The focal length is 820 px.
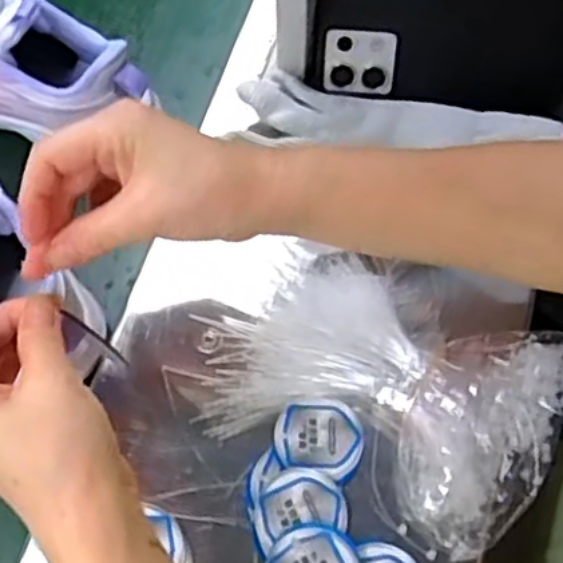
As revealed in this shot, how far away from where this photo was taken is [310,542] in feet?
1.407

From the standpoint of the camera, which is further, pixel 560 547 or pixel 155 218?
pixel 560 547

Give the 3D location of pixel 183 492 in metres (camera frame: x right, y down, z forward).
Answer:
(-0.054, 0.116, 0.450)

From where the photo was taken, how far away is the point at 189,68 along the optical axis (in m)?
0.604

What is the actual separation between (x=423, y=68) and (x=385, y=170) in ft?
0.562

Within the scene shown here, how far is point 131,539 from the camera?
33.6 cm

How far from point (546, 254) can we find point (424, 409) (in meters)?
0.109

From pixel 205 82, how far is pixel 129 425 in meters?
0.267

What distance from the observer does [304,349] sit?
0.471m

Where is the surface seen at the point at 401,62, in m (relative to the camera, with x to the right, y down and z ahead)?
(0.078, -0.142, 0.529)

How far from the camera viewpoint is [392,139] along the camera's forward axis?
1.736 ft

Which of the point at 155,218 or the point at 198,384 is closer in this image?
the point at 155,218

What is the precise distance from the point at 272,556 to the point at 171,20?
0.401 m

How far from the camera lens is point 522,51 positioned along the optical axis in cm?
50.6

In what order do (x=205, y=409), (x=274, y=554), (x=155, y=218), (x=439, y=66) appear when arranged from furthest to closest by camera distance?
(x=439, y=66) → (x=205, y=409) → (x=274, y=554) → (x=155, y=218)

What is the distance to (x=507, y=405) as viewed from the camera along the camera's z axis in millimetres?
448

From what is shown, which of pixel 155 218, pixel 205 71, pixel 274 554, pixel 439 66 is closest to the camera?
pixel 155 218

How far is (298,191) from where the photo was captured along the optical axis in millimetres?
377

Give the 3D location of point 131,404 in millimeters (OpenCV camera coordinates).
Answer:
(-88, 72, 477)

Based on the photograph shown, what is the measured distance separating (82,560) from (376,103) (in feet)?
1.130

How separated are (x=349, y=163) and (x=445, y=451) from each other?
0.160m

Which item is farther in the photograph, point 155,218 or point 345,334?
point 345,334

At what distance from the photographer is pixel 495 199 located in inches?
15.22
